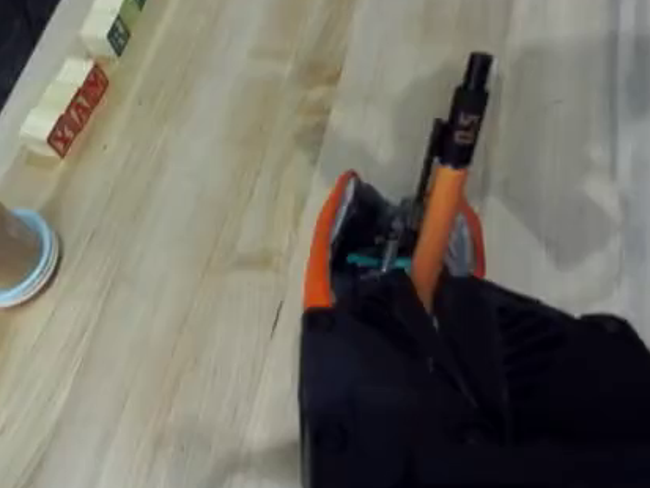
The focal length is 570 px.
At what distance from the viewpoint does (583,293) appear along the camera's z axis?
40.7cm

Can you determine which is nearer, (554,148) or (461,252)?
(461,252)

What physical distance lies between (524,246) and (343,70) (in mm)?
219

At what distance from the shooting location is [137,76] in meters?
0.53

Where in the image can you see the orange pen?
[438,224]

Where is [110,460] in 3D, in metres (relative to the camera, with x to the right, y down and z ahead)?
(-0.147, 0.149, 0.386)

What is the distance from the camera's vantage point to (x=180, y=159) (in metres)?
0.49

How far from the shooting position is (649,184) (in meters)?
0.44

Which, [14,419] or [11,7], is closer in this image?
[14,419]

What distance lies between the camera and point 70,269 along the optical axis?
45.2 centimetres

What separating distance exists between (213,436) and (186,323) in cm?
8.5

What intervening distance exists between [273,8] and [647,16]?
32.9 centimetres

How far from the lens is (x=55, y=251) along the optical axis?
17.58 inches

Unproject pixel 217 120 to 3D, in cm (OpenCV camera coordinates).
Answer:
(-9.4, -10.9, 50.0)

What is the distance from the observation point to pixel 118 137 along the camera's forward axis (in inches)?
19.82

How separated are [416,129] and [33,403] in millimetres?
363

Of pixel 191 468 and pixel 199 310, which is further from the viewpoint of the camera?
pixel 199 310

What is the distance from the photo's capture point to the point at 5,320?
43.8 cm
